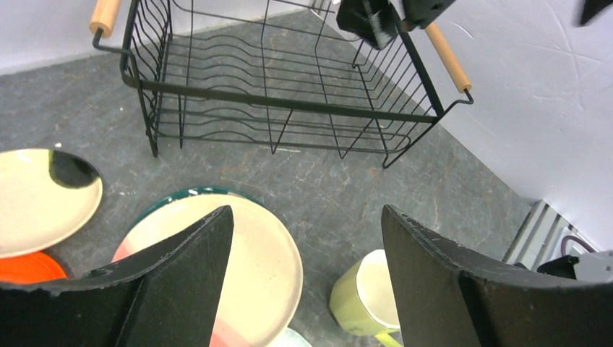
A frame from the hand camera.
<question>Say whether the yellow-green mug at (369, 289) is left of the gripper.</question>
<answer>No</answer>
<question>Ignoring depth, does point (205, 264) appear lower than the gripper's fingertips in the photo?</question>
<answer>Yes</answer>
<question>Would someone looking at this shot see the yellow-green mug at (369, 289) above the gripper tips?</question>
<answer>No</answer>
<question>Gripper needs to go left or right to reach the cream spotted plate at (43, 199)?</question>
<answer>left</answer>
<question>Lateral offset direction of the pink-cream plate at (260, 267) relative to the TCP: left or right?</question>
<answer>left</answer>
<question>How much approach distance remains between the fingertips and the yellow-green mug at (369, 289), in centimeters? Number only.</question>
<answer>3.7</answer>
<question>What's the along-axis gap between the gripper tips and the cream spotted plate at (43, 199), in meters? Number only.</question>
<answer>0.133</answer>
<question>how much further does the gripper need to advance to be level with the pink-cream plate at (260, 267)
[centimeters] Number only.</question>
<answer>7.2</answer>
